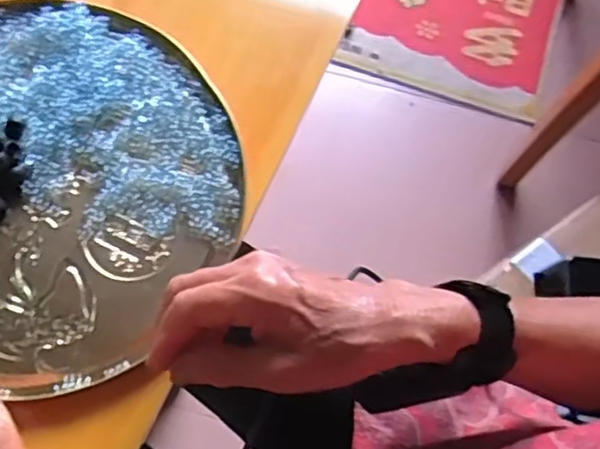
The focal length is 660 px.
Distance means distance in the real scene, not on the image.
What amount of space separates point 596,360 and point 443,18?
938 mm

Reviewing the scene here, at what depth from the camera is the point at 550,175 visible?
48.56 inches

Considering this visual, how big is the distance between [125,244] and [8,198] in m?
0.09

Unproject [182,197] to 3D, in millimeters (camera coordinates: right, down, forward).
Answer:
(-83, -18, 445)

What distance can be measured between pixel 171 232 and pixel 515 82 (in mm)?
899

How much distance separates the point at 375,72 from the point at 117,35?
0.73 meters

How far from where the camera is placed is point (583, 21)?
1.27 m

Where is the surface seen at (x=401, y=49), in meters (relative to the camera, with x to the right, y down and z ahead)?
(0.154, -0.288, 1.184)

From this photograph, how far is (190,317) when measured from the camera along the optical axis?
1.108 feet

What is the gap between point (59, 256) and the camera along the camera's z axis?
41.6 cm

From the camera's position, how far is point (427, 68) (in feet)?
3.86

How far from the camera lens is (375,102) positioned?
3.778 feet

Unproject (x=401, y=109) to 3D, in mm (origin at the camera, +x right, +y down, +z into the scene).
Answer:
(153, -185, 1163)

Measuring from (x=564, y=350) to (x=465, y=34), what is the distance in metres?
0.93

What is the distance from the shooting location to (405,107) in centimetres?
116.2

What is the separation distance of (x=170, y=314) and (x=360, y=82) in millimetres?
869

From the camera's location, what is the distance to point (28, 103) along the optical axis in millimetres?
441

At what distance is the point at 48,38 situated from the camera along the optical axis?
466 mm
